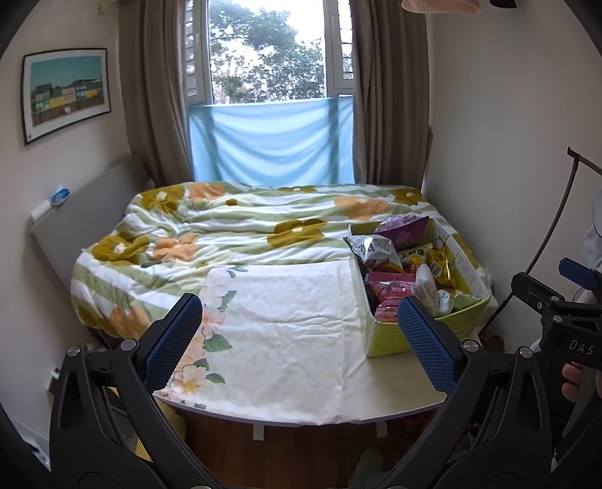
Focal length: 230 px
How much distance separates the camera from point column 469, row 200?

Approximately 101.6 centimeters.

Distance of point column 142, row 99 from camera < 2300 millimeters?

yes

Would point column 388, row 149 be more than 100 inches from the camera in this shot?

no

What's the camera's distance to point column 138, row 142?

Maybe 134.8 centimeters.

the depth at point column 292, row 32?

Roughly 121.0 centimeters from the viewpoint.

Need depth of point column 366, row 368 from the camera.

37.8 centimeters.

